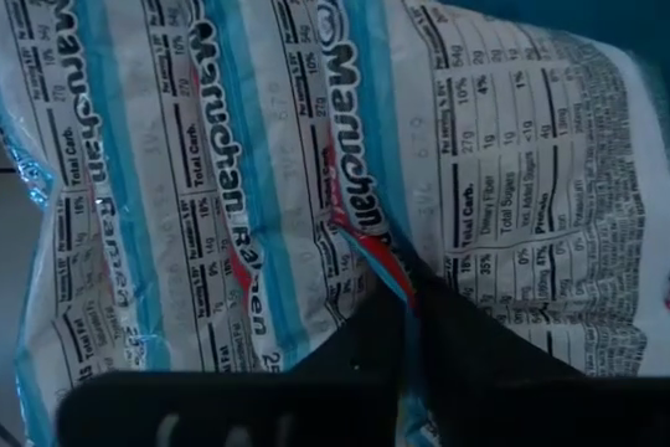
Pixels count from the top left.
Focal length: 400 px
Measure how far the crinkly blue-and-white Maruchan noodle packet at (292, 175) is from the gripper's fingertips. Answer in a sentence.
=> Measured at the fingertips, my distance to the crinkly blue-and-white Maruchan noodle packet at (292, 175) is 4.7cm.
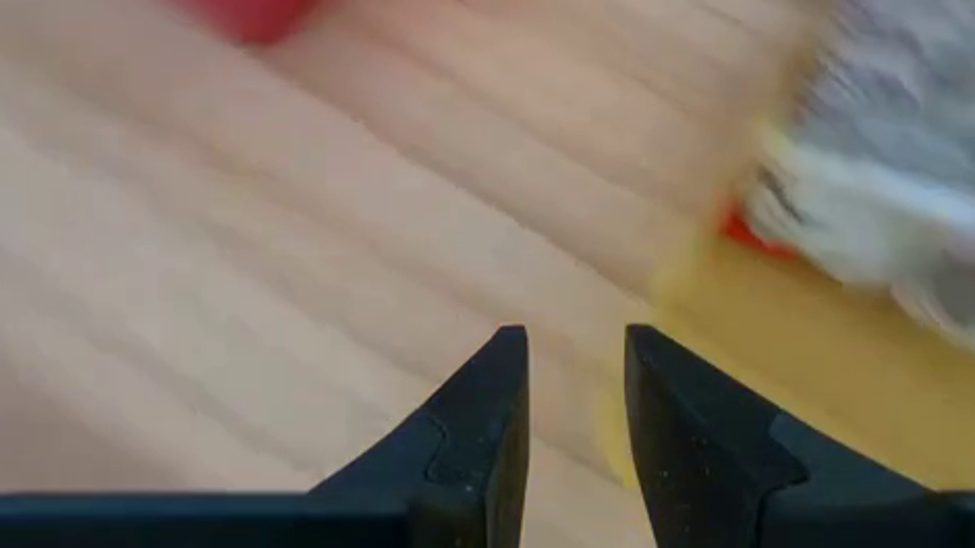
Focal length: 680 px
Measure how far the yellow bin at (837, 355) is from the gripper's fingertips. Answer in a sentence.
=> Measured at the fingertips, my distance to the yellow bin at (837, 355) is 13.3cm.
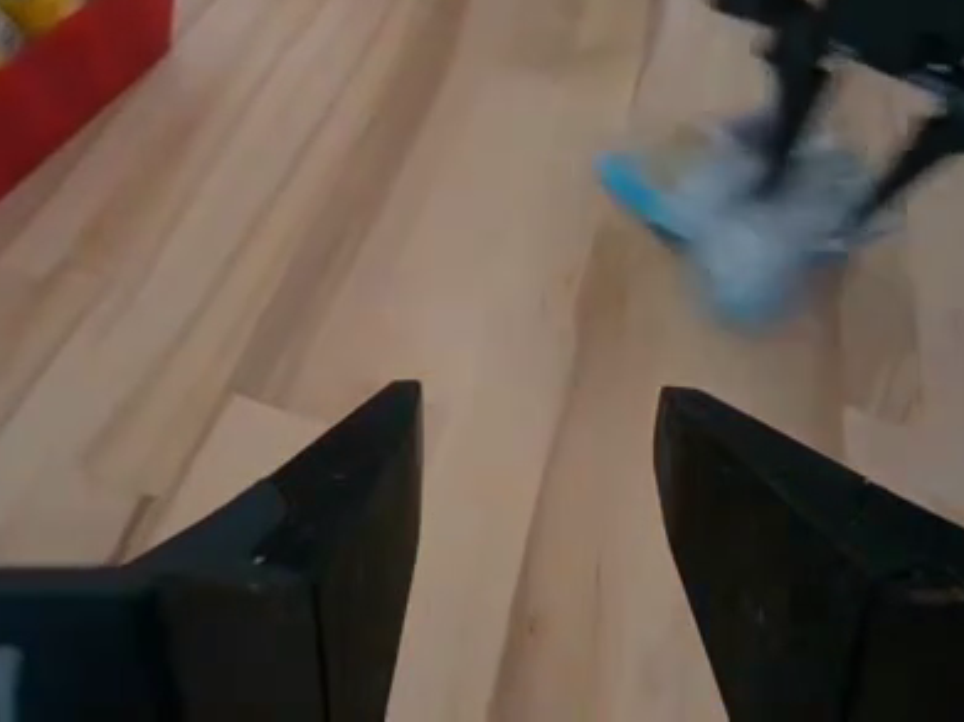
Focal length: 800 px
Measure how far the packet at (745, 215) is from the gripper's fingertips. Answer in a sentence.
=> Measured at the fingertips, my distance to the packet at (745, 215) is 35.2cm.
